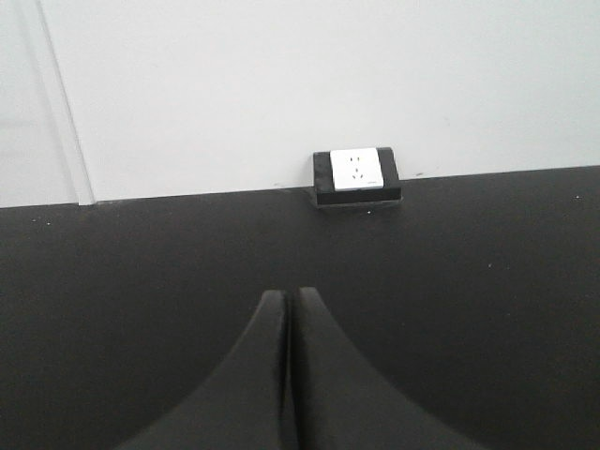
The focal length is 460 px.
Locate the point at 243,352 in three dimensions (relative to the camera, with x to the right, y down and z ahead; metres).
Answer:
(-0.008, 0.027, 0.084)

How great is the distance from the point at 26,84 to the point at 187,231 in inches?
14.63

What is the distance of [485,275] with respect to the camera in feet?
1.91

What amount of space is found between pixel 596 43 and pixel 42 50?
3.006ft

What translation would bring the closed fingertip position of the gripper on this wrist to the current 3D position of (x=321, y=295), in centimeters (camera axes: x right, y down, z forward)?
(3.9, 8.2, 44.5)

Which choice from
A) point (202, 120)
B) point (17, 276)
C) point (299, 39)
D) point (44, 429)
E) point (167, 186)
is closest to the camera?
point (44, 429)

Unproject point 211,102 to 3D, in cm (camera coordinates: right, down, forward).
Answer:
(-13.5, -17.8, 80.8)

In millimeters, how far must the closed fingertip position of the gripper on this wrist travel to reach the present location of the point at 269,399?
51

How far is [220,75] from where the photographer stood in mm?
787

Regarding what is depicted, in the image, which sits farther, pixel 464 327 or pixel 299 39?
pixel 299 39

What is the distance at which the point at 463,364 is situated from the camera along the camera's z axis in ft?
1.49

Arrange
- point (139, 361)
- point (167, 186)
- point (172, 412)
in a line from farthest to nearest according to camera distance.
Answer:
point (167, 186) → point (139, 361) → point (172, 412)

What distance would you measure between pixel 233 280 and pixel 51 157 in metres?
0.46

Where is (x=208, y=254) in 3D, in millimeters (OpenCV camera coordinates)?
(-117, 73, 674)

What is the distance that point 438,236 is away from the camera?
676 mm

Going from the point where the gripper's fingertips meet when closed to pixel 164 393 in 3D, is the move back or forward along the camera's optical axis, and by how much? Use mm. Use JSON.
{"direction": "forward", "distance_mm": 325}

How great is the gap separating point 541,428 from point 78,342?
465mm

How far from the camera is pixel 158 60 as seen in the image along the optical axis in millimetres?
774

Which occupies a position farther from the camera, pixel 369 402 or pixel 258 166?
pixel 258 166

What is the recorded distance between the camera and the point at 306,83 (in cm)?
79.8

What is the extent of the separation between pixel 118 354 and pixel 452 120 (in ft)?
2.17

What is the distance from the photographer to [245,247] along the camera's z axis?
0.69 meters

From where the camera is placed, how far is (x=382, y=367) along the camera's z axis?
458mm

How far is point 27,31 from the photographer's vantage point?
2.431ft

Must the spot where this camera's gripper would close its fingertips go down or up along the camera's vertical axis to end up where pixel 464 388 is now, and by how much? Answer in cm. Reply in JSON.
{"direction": "down", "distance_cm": 14.0}

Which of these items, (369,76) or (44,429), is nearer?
(44,429)

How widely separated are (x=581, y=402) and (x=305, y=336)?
43.0 centimetres
